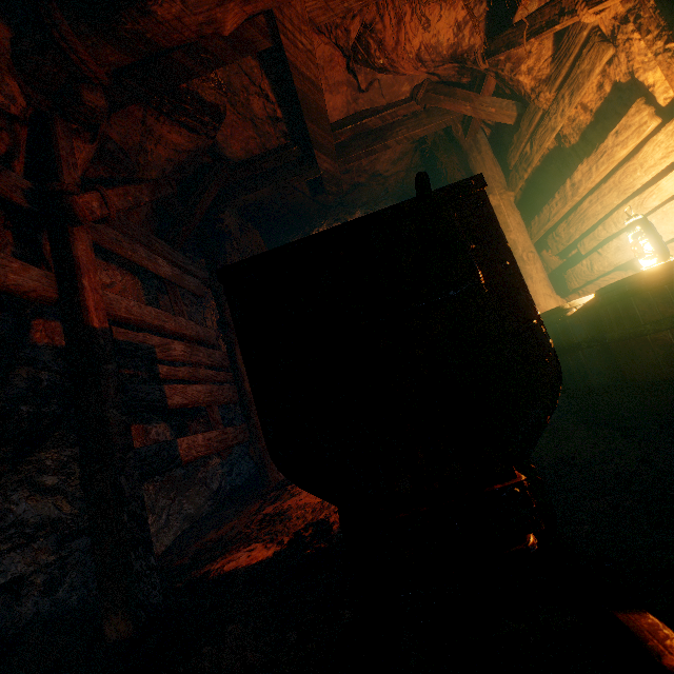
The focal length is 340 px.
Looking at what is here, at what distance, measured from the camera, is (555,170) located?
4.10m

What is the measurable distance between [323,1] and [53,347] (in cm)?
366

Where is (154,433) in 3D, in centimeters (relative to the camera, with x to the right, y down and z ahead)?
(-215, 114, 397)

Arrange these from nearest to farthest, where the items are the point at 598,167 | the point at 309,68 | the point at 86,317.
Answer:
1. the point at 86,317
2. the point at 598,167
3. the point at 309,68

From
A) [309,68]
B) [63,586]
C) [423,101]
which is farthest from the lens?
[423,101]

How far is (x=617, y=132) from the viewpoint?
279cm

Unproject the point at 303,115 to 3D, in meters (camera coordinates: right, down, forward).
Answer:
(-0.37, -2.50, 3.79)

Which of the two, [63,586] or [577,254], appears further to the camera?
[577,254]

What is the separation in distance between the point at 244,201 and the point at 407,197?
3.39 m

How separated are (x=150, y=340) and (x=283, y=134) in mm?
3119

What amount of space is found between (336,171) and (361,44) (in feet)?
4.86

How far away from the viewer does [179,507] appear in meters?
4.10

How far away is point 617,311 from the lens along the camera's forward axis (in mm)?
2209

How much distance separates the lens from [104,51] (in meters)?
2.36

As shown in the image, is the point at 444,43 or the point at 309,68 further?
the point at 444,43

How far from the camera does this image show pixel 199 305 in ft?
17.4

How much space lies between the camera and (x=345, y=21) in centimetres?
339

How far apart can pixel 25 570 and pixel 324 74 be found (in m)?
5.29

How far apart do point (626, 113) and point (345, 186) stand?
3947 millimetres

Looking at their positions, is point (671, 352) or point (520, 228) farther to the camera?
point (520, 228)

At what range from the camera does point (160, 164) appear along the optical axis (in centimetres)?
371

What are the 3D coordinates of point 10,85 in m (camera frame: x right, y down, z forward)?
(-2.24, -1.72, 2.31)

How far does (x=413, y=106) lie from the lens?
14.6 ft
